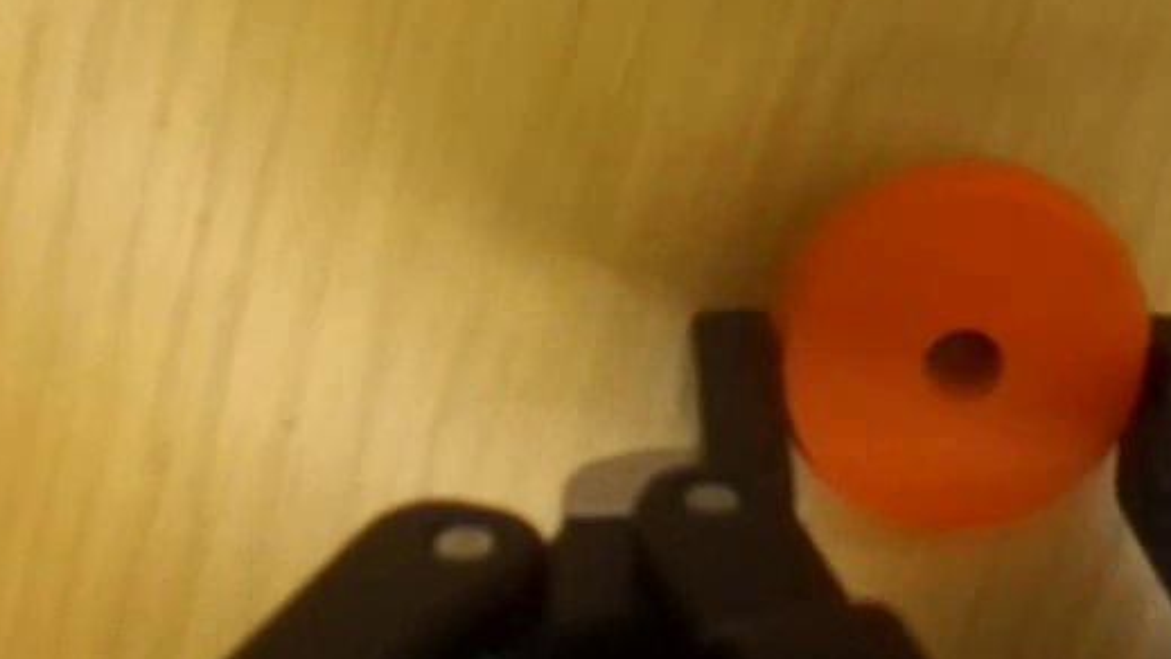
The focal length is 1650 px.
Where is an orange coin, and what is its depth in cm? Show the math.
Pixel: (966, 253)
Edge pixels: (939, 163), (992, 529)
Apparent size = √((992 - 939)² + (529 - 163)²) = 370 px
True size ≈ 3.7 cm
Distance from the camera = focal length · true size / apparent size = 1650 · 3.7 / 370 = 16.5 cm
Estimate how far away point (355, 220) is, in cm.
17.0
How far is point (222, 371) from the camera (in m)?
0.175
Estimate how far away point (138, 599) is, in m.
0.183
